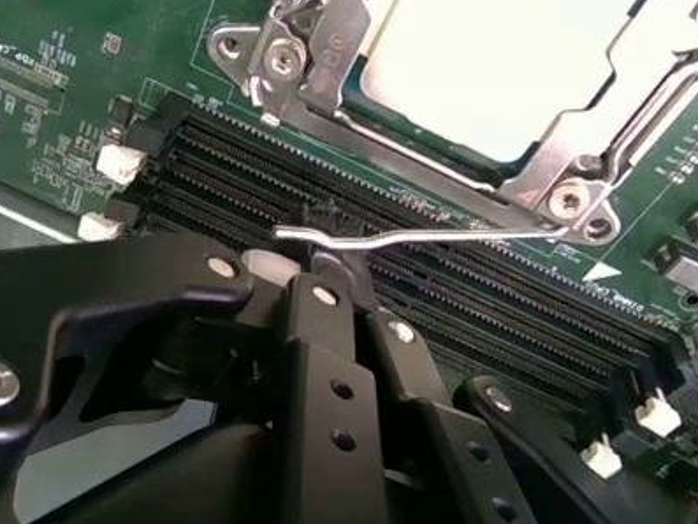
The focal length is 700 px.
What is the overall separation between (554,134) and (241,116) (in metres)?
0.069

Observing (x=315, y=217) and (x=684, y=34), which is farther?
(x=315, y=217)

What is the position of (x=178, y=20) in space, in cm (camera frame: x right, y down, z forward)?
(-3.7, -5.3, 15.1)

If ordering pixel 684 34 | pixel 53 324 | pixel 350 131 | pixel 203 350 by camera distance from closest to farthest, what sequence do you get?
pixel 53 324 < pixel 203 350 < pixel 684 34 < pixel 350 131

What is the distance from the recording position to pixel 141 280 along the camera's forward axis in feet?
0.324

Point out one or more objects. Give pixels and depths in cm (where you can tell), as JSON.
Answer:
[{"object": "cpu", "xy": [503, 14], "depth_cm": 13.7}, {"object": "wire locking lever", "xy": [449, 238]}]

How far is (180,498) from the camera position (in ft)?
0.239

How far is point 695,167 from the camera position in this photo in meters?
0.159

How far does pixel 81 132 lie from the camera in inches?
6.65

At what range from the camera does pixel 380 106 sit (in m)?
0.153

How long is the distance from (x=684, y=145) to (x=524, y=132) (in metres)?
0.035

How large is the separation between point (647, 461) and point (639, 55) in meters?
0.126

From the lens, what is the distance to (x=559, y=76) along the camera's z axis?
0.472 feet

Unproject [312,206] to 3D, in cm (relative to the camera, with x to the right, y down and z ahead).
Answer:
(-0.9, -1.3, 17.1)

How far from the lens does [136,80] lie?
160mm

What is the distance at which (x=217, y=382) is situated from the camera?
0.112 m

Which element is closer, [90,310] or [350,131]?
[90,310]

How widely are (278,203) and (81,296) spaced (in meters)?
0.086
